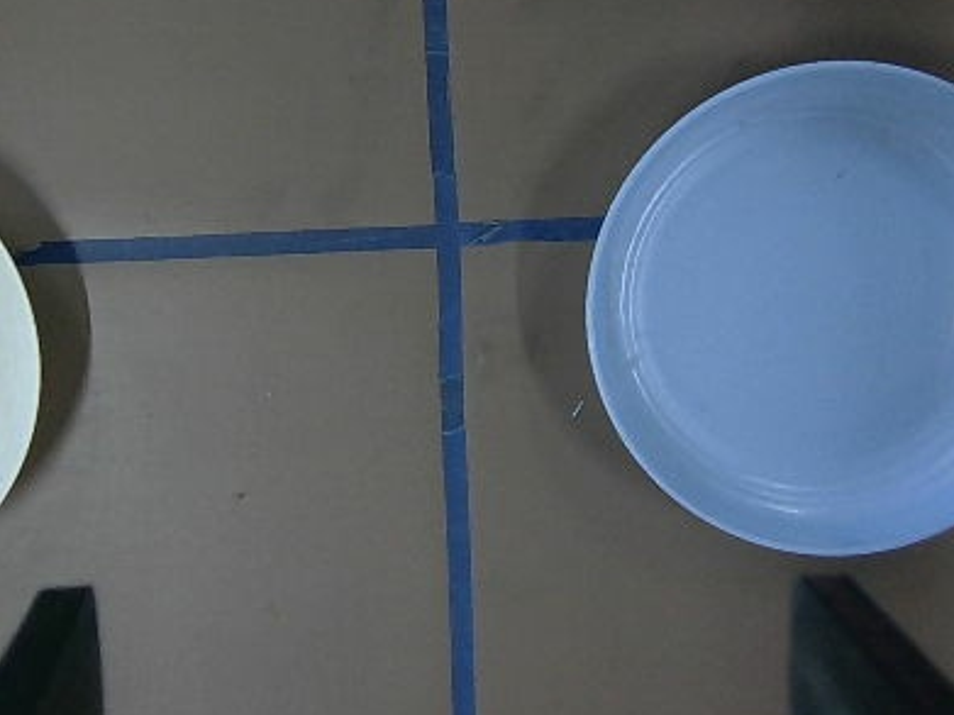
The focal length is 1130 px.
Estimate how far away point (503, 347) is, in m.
0.488
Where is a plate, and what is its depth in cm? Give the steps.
Position in the image: (840, 281)
Endpoints: (838, 62), (838, 552)
Apparent span = 552 - 62 = 490 px
Physical span ~ 20.1 cm
Depth = focal length * physical span / apparent span = 1130 * 20.1 / 490 = 46.4 cm
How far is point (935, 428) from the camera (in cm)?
47.5
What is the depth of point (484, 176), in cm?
48.4
